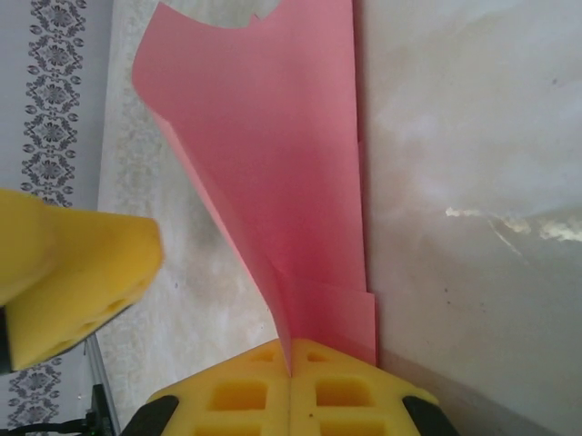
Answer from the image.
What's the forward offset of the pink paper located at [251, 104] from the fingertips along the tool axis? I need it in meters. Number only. 0.052
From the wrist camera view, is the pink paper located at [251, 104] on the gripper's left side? yes
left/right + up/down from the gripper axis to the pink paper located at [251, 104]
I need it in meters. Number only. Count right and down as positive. -0.013, -0.057
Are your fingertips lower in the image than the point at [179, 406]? no
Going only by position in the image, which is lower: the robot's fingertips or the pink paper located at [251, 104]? the robot's fingertips
